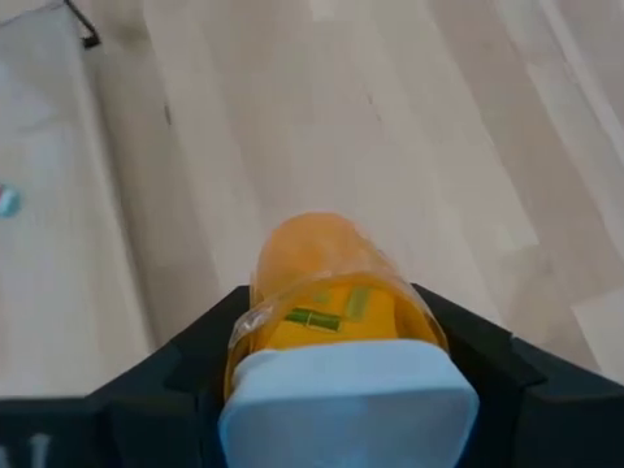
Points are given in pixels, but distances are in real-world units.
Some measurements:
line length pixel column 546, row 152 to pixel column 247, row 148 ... 23.1cm.
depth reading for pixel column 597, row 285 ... 30.4cm.
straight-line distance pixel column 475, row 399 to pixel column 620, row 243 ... 31.2cm.
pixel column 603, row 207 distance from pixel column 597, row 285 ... 5.8cm.
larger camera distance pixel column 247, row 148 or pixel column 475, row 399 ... Pixel column 247, row 148.
